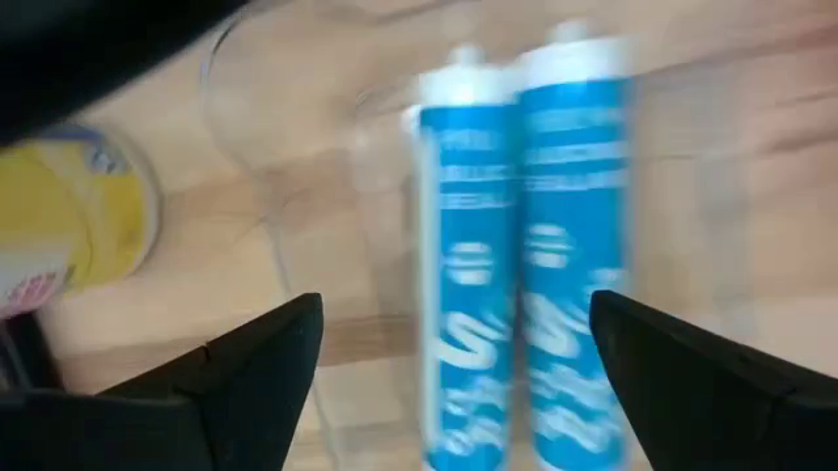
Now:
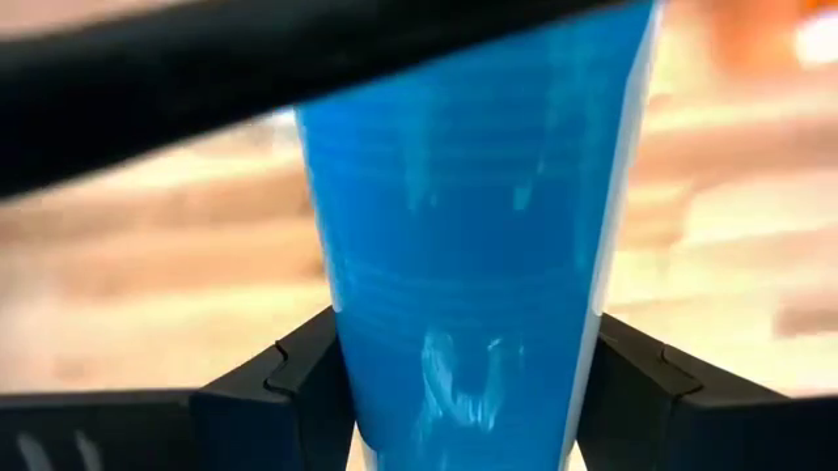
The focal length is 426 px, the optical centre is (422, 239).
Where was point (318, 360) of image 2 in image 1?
on the gripper
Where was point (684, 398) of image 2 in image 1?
on the gripper
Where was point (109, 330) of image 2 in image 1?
out of view
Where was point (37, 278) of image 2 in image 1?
out of view
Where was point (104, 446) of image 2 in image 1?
on the gripper
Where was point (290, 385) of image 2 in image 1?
on the gripper
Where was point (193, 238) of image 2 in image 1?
out of view
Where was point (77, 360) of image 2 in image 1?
out of view
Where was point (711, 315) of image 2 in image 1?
out of view
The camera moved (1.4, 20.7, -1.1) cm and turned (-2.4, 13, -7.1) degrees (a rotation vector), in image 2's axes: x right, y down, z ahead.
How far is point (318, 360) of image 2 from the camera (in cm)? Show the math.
Match in image 1: it moves with the camera, so can't triangulate
Estimated depth ≈ 7.0 cm
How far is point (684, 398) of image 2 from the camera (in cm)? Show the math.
Match in image 1: it moves with the camera, so can't triangulate
Estimated depth ≈ 5.8 cm
